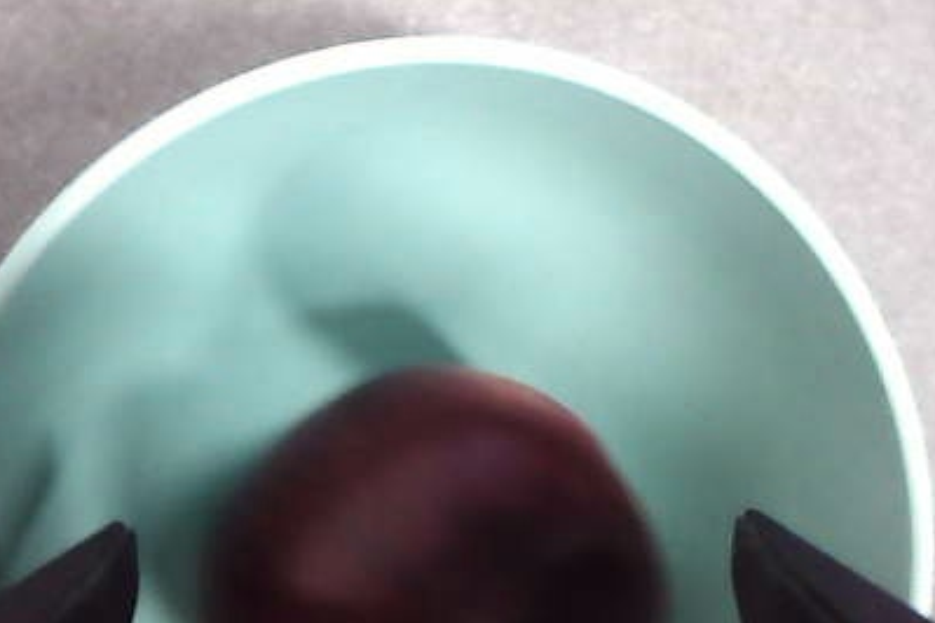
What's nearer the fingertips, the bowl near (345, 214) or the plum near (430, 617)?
The plum.
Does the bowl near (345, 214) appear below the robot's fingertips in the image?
No.
